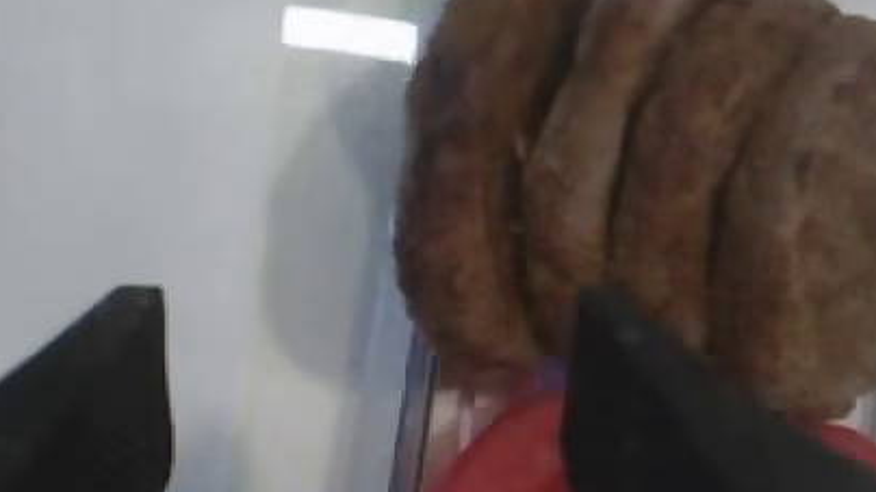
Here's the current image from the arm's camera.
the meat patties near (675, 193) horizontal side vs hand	right
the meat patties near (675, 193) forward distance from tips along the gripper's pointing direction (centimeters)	7.0
